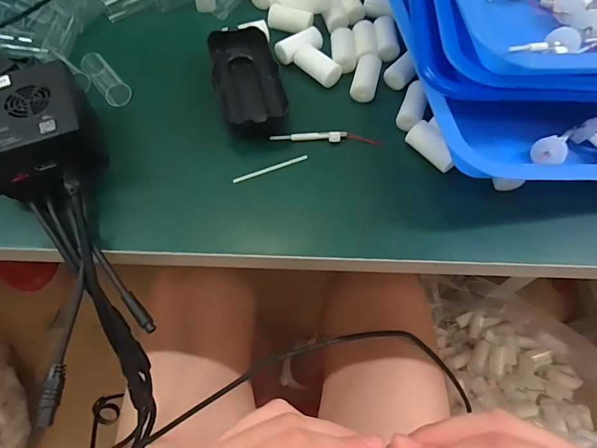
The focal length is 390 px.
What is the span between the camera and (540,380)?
0.579 meters

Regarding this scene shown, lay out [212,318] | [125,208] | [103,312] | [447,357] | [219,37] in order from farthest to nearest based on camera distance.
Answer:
[447,357] > [212,318] > [219,37] > [125,208] > [103,312]

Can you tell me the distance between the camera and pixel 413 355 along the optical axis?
0.405 m

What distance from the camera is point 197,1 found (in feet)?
1.269

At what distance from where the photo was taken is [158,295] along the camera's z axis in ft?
1.398

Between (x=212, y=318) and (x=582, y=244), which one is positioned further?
(x=212, y=318)

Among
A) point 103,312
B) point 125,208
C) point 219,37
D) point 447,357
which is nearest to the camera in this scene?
point 103,312

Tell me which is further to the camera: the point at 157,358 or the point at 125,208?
the point at 157,358

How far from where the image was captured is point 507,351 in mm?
595

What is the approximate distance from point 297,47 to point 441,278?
1.370ft

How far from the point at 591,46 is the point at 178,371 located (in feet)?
1.412

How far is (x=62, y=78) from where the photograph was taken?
280 mm

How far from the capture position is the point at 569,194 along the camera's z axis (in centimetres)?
30.0

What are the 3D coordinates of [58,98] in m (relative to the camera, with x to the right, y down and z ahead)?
(-0.164, -0.086, 0.267)

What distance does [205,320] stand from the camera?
41.6cm

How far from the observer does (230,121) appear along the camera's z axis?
30.8 cm

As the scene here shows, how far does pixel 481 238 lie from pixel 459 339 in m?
0.422

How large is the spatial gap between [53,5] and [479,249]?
442 mm

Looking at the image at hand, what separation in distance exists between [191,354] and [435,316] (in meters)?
0.384

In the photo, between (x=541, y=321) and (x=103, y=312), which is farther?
(x=541, y=321)

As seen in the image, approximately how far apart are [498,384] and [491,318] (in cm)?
11.5

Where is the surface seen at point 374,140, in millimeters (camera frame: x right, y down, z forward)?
(61, -68, 313)

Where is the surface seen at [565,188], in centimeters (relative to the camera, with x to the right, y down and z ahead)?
(20.4, -2.7, 29.8)
